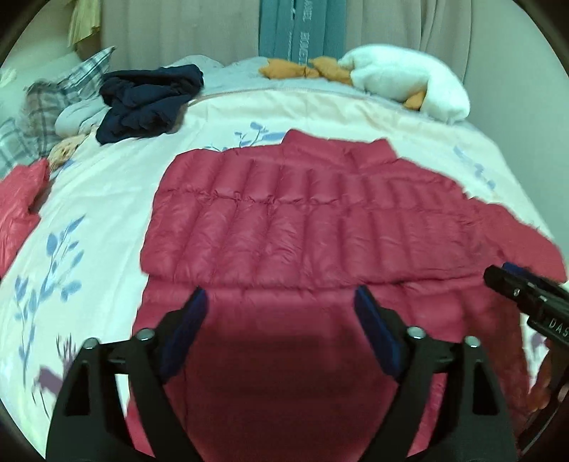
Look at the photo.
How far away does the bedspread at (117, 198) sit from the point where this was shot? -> about 26.7 cm
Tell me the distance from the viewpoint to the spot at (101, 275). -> about 18.1 cm
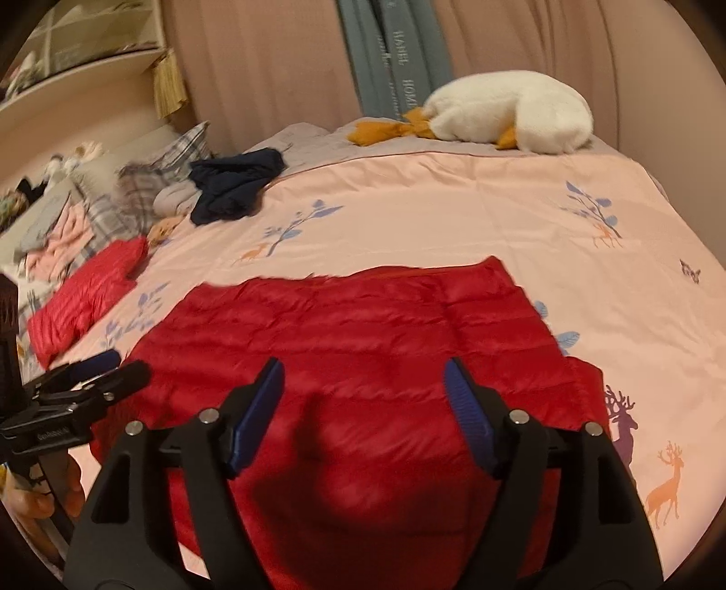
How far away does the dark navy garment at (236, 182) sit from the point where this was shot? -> about 66.2 cm
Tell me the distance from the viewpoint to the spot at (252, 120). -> about 126.3 cm
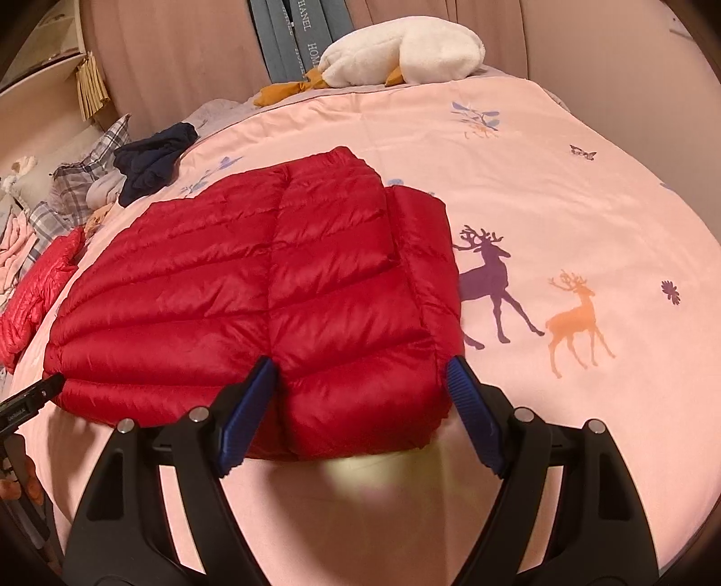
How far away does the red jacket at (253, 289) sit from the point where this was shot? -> about 13.2 cm
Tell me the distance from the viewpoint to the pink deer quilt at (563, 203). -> about 21.9 cm
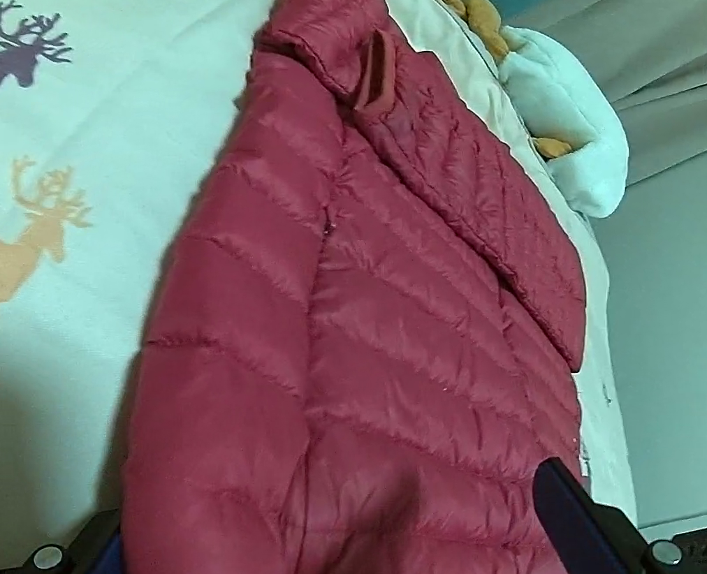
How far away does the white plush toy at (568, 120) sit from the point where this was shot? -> about 78.4 cm
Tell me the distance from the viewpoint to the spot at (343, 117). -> about 22.2 cm
